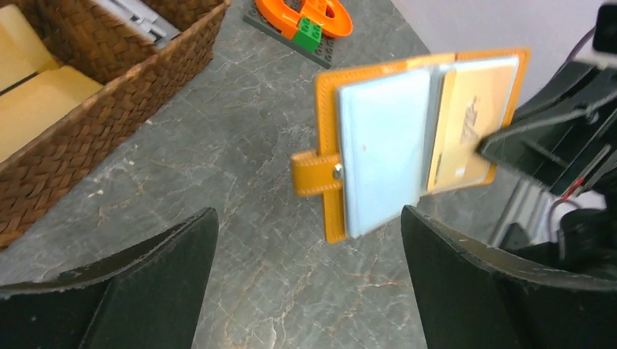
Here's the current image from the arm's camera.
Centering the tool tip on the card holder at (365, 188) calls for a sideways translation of 33 mm to the right.
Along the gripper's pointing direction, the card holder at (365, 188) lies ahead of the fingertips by 31 mm.
